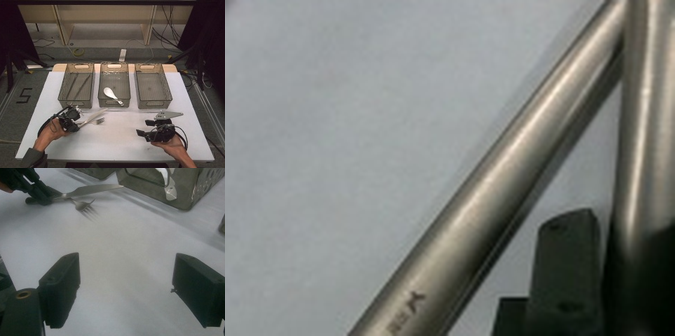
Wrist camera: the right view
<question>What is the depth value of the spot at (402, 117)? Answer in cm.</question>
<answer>11.4 cm</answer>
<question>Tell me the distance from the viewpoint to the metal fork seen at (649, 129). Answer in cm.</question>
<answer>8.8 cm</answer>
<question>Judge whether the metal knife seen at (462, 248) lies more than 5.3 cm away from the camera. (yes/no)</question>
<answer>yes</answer>
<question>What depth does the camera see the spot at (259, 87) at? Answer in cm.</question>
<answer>12.0 cm</answer>
